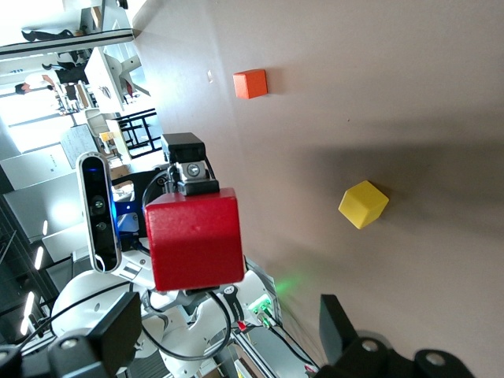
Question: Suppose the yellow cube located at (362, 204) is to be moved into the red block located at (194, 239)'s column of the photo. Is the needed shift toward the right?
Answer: no

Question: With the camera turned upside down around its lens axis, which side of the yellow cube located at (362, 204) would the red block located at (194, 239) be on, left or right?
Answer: right

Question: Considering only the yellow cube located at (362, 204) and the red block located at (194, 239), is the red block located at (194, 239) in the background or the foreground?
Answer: the foreground

